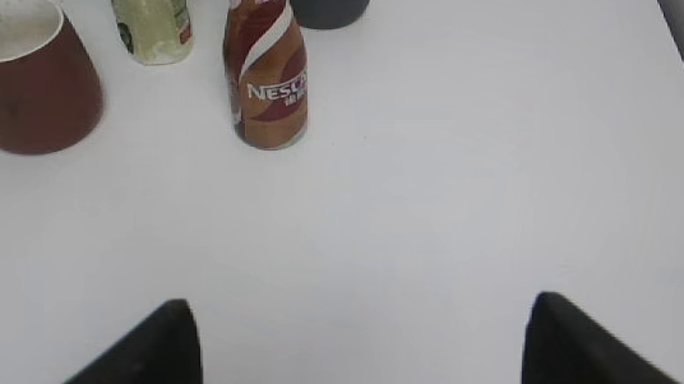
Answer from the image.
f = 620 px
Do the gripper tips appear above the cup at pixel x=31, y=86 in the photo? no
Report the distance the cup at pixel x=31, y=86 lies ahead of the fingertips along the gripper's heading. 30.2 cm
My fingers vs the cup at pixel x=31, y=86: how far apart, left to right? left 20.6 cm
